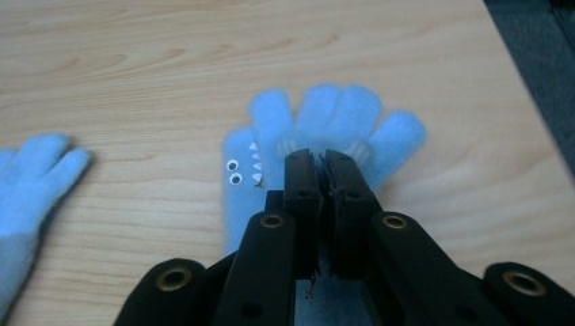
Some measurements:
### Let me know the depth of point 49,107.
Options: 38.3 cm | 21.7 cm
21.7 cm

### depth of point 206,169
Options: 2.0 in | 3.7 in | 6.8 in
6.8 in

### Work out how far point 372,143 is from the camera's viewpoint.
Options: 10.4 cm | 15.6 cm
15.6 cm

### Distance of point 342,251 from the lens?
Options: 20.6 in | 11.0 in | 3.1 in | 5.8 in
3.1 in

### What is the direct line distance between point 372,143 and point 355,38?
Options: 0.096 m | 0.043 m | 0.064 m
0.096 m

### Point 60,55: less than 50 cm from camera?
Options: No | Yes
Yes

